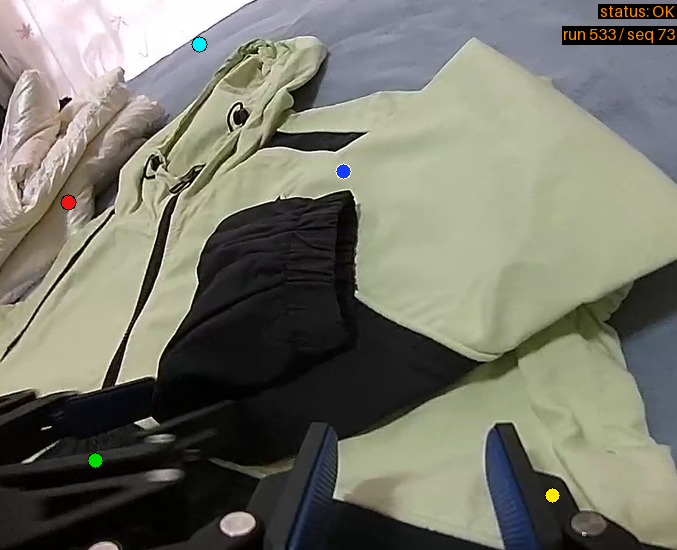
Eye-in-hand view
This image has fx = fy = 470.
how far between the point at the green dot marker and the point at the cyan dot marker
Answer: The distance is about 1.083 metres.
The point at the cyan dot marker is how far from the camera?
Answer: Around 0.980 metres.
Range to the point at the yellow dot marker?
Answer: It's 0.080 metres away.
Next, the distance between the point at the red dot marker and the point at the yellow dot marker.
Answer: Estimated: 0.565 metres.
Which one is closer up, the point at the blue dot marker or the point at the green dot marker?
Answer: Pretty sure it's the point at the green dot marker.
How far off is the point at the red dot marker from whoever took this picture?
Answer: I'd say 0.486 metres.
